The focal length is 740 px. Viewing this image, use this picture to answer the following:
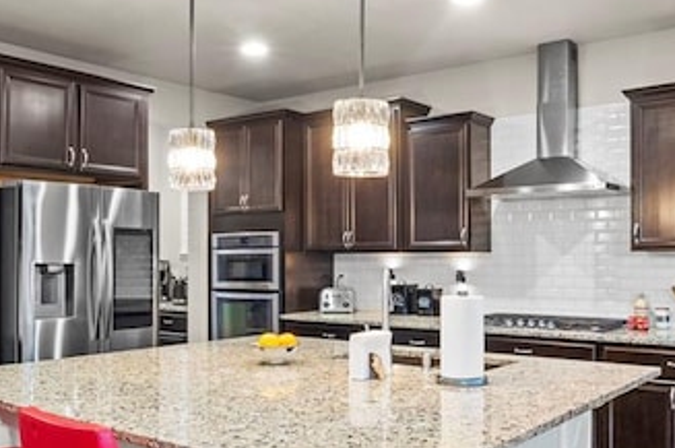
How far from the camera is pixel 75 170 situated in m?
4.65

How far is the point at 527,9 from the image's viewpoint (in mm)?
4259

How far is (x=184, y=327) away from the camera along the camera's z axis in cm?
622

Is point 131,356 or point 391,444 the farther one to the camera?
point 131,356

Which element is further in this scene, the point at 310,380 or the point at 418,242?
the point at 418,242

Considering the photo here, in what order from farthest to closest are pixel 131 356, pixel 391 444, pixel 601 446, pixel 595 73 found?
pixel 595 73 → pixel 601 446 → pixel 131 356 → pixel 391 444

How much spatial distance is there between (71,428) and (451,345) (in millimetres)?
1224

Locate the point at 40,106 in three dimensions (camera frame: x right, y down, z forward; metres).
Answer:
(-1.75, -0.69, 4.46)

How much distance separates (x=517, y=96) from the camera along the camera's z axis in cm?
523

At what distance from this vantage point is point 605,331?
4274 millimetres

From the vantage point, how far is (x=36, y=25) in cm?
460

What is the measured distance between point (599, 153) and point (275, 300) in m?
2.54

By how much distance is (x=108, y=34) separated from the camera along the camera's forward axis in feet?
15.7

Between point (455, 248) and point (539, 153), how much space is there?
2.80 feet

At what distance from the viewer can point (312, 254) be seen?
19.5 feet

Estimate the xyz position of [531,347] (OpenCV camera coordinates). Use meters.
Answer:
(1.15, 0.73, 4.33)

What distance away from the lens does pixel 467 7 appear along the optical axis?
4243 mm

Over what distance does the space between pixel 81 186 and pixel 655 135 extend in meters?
3.40

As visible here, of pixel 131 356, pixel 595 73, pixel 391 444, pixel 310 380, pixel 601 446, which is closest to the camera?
pixel 391 444

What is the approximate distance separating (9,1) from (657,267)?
4.10m

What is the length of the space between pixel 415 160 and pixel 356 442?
3743 millimetres

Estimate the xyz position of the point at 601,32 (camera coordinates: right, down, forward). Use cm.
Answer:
(166, -120, 466)

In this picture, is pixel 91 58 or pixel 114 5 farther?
pixel 91 58
